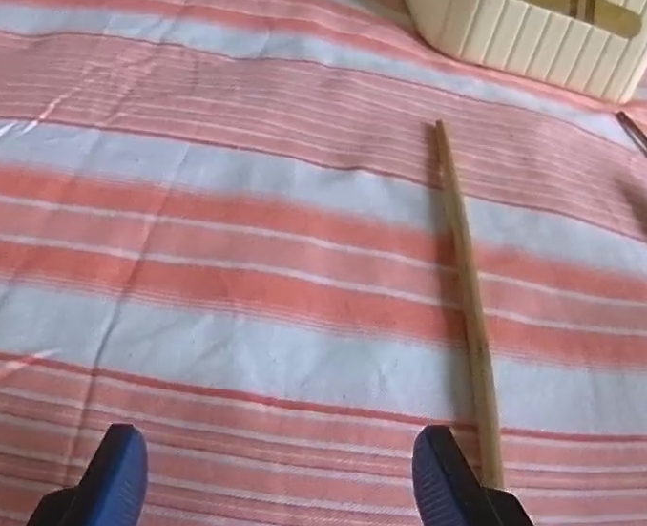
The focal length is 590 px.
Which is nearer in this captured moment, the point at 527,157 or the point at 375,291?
the point at 375,291

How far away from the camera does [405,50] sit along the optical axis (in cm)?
32.3

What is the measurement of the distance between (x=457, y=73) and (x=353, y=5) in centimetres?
8.5

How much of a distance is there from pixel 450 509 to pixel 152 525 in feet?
0.236

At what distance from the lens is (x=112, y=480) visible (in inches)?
3.58

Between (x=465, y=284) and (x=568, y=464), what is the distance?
0.072m

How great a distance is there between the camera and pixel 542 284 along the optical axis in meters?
0.214

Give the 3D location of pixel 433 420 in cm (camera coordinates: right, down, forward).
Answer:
(3.2, 4.5, 16.3)

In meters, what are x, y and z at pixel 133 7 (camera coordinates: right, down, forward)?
(-0.104, -0.144, 0.296)

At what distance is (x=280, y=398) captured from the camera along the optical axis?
0.157m

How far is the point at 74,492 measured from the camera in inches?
3.35

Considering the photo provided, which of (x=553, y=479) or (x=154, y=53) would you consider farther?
(x=154, y=53)

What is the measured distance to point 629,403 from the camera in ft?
0.599

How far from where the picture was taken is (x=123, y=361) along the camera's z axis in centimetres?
15.3

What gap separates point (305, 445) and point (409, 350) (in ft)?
0.156

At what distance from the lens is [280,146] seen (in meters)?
0.235

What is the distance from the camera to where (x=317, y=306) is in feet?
0.598

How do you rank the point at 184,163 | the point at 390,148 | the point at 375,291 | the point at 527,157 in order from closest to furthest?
1. the point at 375,291
2. the point at 184,163
3. the point at 390,148
4. the point at 527,157

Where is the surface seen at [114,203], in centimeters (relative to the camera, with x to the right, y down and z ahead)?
(-7.2, -2.1, 19.3)

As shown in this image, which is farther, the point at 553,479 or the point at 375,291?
the point at 375,291

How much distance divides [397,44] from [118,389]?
260 millimetres

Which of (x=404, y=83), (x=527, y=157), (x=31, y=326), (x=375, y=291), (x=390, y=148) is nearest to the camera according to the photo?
(x=31, y=326)
